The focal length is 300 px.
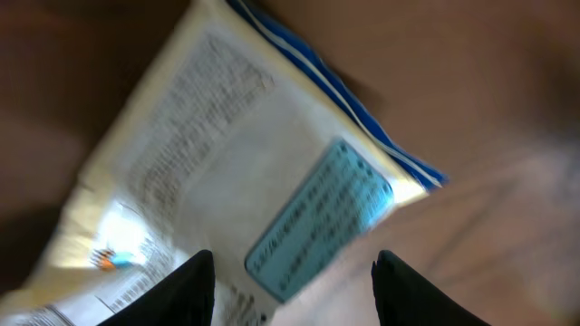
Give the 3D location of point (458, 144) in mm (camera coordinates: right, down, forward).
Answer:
(112, -13, 198)

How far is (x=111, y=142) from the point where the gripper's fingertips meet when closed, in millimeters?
107

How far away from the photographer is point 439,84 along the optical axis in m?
0.18

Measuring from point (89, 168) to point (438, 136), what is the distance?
20.3cm

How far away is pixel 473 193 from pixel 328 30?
153 mm

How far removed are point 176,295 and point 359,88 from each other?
145mm

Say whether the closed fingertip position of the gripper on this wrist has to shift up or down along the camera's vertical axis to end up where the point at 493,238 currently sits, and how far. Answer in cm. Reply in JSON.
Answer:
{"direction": "down", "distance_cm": 2.4}

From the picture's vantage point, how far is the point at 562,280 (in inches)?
9.97

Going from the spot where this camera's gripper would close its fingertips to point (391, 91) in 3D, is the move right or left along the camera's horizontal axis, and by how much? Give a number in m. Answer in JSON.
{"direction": "right", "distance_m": 0.061}

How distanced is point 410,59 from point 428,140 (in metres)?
0.05

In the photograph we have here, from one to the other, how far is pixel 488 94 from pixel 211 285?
8.11 inches

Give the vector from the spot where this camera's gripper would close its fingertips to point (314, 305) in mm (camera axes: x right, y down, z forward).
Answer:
(16, 61, 100)

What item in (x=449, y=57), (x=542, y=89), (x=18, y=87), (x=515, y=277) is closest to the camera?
(x=18, y=87)

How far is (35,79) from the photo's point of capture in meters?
0.13

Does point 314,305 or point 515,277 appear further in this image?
point 515,277

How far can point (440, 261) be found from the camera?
215mm

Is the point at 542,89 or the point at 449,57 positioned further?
the point at 542,89

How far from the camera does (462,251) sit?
21.8 centimetres

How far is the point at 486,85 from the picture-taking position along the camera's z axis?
0.637ft

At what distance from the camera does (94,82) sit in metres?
0.14

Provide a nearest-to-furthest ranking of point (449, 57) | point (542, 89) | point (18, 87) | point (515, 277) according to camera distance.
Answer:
point (18, 87) < point (449, 57) < point (542, 89) < point (515, 277)

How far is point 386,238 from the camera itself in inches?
7.84

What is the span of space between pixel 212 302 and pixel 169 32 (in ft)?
0.41

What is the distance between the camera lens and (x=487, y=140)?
0.20 m

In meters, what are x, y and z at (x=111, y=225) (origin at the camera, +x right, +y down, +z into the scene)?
(-0.084, 0.029, 0.135)

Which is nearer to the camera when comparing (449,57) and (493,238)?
(449,57)

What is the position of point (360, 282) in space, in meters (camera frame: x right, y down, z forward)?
(0.047, 0.081, 0.201)
